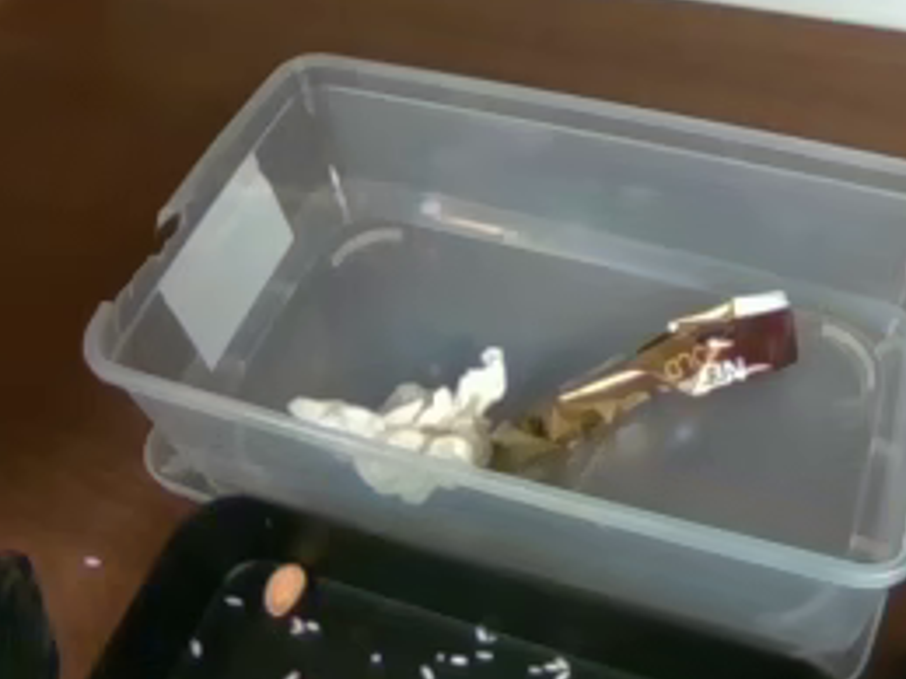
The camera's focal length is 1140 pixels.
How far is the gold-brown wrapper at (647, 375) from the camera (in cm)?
50.1
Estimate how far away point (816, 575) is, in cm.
36.0
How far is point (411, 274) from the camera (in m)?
0.568
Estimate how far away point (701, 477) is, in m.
0.489
